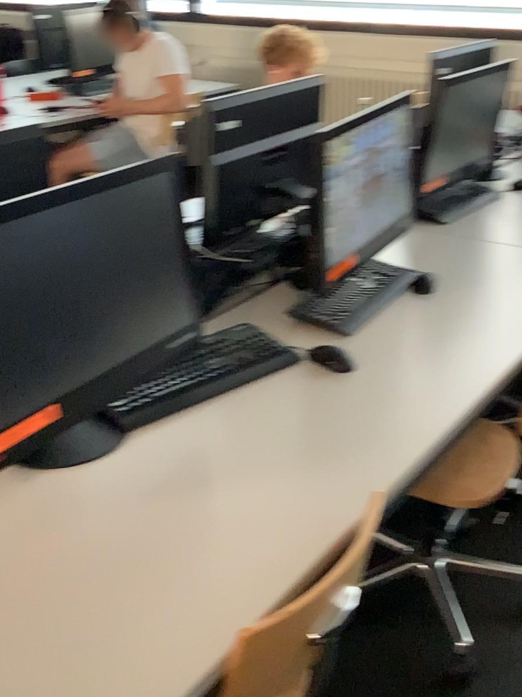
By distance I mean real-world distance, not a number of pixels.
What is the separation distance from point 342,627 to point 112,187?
2.77ft

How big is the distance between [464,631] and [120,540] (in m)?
1.09

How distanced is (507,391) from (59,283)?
92 cm

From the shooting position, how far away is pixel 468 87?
2.76 m

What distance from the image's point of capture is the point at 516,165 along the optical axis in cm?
344

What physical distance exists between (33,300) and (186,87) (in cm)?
376

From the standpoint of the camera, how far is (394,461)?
1591mm

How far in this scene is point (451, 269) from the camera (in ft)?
8.10

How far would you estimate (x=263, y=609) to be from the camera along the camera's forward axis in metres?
1.25

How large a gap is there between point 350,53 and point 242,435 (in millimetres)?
2007

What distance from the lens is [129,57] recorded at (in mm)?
4802

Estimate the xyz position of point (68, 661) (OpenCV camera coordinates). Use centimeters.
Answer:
(-24, 38, 117)

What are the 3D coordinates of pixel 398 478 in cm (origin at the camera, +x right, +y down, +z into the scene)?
(23, 21, 152)

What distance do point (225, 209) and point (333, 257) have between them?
1.82 feet

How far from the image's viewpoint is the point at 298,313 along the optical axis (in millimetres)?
2185

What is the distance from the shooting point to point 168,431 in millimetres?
1681

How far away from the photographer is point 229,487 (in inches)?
60.0

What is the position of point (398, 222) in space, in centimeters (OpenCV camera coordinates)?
(36, -33, 240)
